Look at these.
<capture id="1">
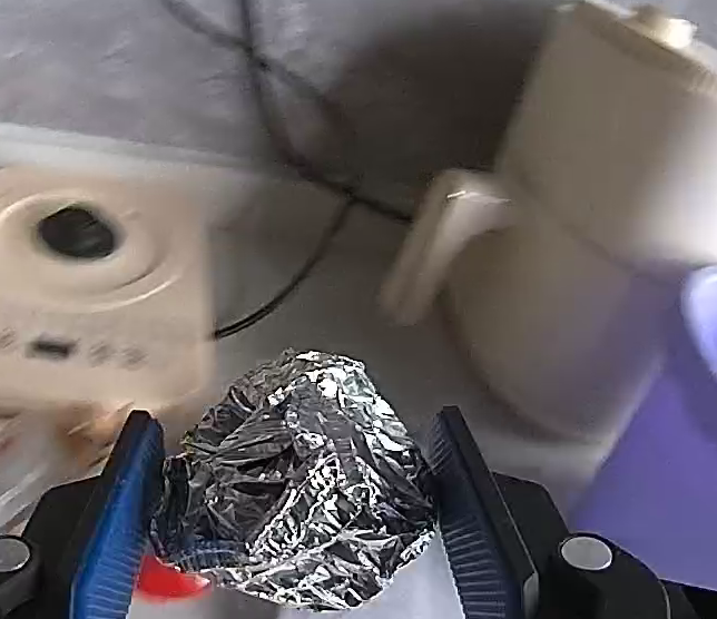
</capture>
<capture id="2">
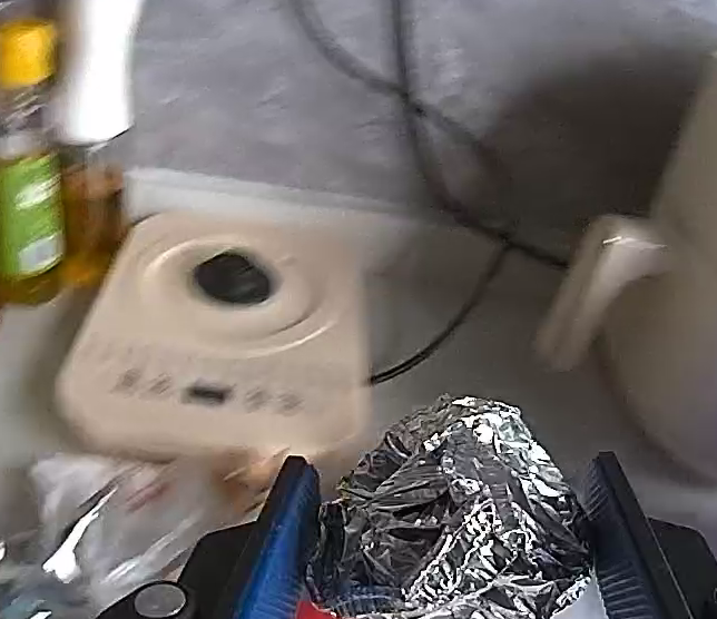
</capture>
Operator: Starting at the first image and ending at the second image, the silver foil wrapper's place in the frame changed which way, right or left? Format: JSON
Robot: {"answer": "right"}
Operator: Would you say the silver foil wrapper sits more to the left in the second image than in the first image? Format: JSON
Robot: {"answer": "no"}
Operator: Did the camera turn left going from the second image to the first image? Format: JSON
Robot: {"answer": "no"}
